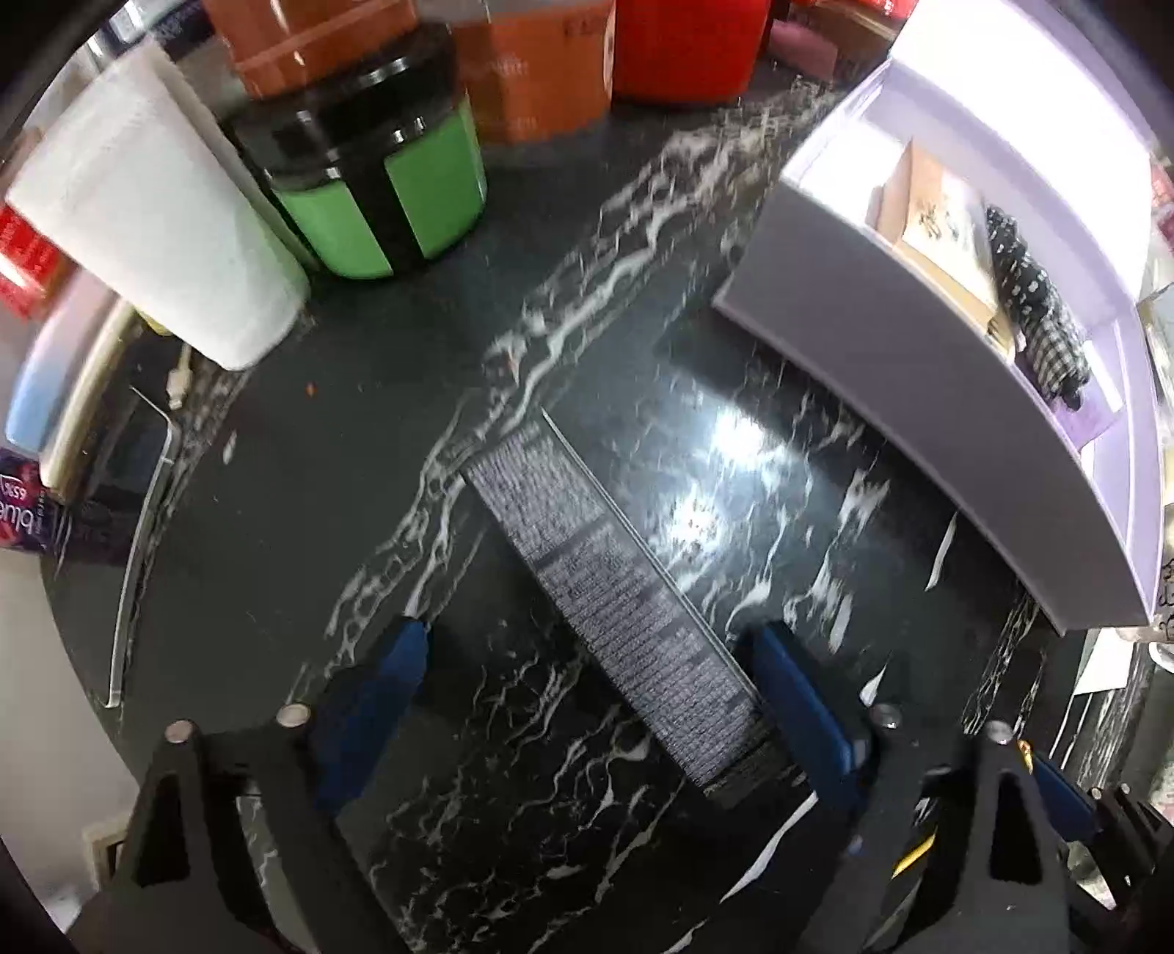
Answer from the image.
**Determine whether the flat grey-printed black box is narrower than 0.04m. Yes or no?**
yes

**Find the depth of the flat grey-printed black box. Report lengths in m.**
about 0.111m

